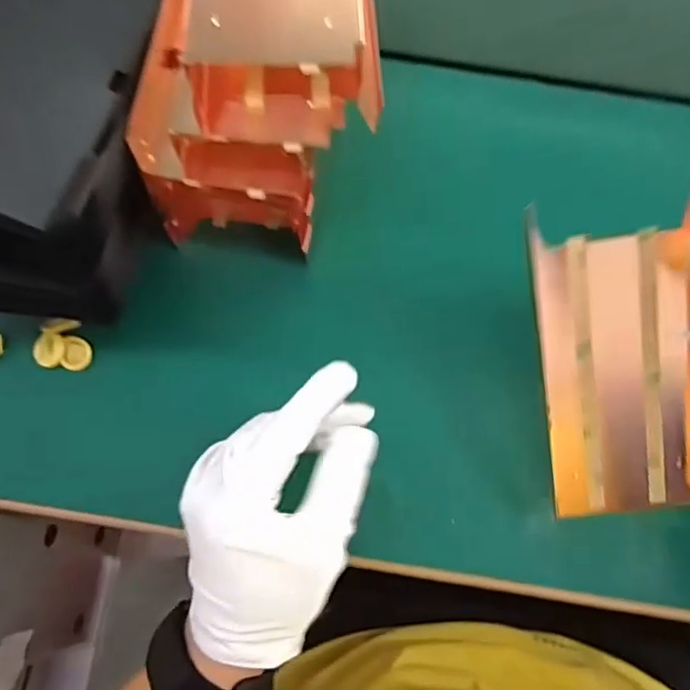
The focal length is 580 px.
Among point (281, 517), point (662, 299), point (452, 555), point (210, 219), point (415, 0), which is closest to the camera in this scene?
point (281, 517)

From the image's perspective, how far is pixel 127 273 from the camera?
1.093 ft

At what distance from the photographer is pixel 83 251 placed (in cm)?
29.0

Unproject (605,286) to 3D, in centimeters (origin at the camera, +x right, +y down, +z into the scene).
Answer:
(12.9, -2.8, 28.2)

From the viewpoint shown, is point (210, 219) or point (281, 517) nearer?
point (281, 517)

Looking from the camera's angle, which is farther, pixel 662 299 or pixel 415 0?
pixel 415 0

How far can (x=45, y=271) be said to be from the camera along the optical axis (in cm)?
30.1

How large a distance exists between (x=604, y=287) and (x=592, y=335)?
2.4cm

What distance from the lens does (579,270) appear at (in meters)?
0.281

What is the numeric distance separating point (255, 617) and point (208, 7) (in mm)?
276

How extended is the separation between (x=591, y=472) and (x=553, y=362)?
64 mm

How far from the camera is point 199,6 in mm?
284

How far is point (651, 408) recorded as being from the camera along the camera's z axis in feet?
0.961

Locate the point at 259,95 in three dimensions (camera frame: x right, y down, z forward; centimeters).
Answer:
(-4.1, -12.1, 29.2)

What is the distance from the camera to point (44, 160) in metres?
0.331

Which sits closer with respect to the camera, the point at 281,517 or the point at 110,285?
the point at 281,517

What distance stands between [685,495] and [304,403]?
21.2cm

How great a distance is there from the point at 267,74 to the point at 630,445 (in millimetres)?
263

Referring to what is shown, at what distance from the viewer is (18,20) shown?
31.3cm

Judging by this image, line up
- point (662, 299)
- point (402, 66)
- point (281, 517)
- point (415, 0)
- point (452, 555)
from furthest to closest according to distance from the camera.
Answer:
point (415, 0) > point (402, 66) > point (452, 555) > point (662, 299) > point (281, 517)

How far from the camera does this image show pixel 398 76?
0.437m

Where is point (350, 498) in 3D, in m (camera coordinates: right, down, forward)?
(0.003, 0.065, 0.243)

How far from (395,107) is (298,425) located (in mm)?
290
